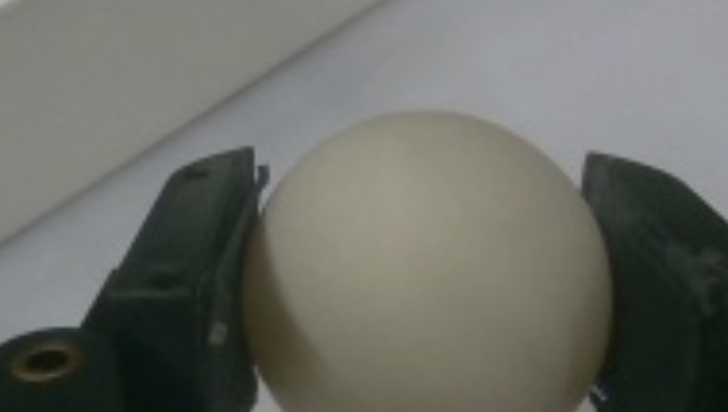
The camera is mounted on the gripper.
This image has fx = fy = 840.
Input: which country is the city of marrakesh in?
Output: marrakesh is in morocco.
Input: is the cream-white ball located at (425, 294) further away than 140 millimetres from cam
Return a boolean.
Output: false
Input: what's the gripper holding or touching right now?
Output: it's got a smooth, cream-coloured round object between its jaws.
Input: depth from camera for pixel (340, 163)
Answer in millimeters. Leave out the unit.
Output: 89
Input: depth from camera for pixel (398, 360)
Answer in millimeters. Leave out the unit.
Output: 81
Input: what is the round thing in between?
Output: the two dark gripper jaws
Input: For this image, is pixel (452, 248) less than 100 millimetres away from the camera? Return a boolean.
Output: true
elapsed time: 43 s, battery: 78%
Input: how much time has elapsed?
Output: 43 seconds have elapsed.
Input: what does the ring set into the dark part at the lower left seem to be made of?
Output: it looks like a brass-coloured metal.
